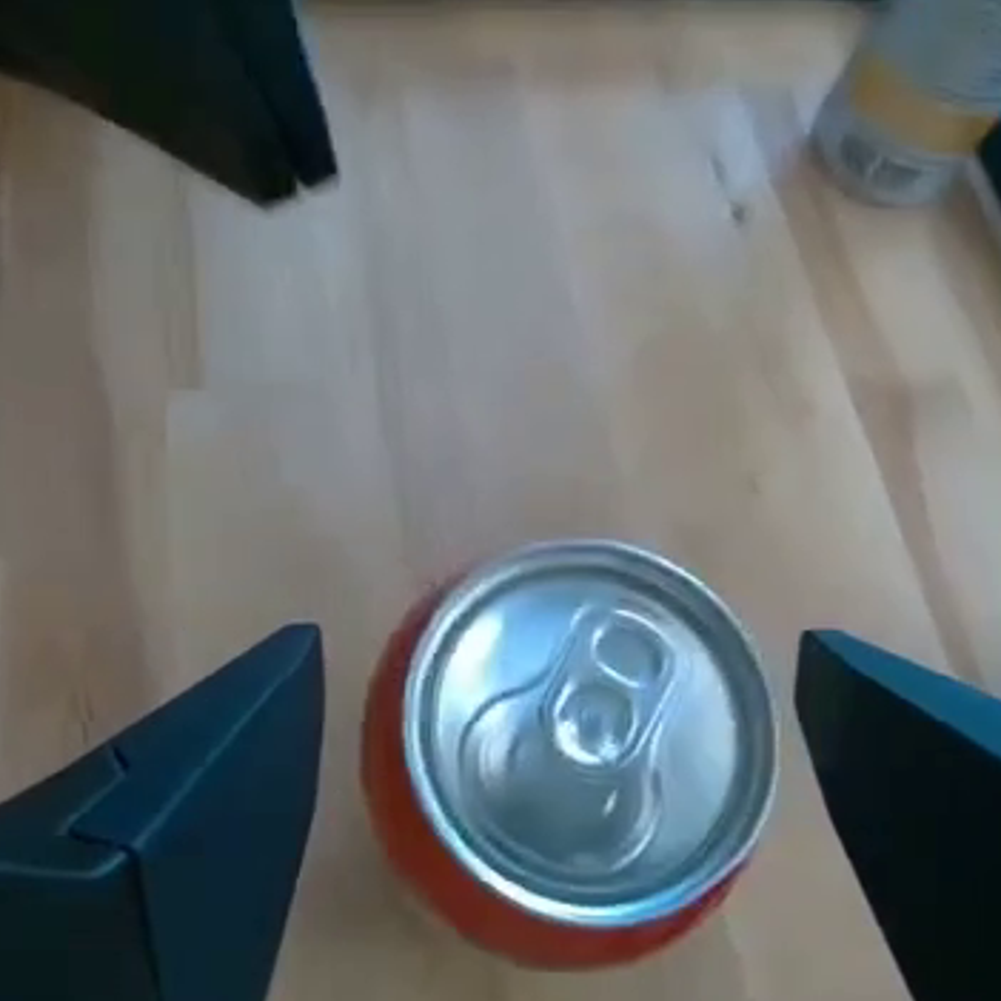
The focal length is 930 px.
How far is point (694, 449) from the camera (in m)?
0.30
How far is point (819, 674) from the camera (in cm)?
10.0
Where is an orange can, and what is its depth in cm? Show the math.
Position in the image: (571, 725)
Opposite edges: (556, 542), (586, 963)
Size in pixels = √((586 − 556)² + (963 − 542)²) = 422 px
Actual size ≈ 5.9 cm
Depth = focal length × actual size ÷ size in pixels = 930 × 5.9 ÷ 422 = 13.0 cm
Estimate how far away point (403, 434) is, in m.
0.28
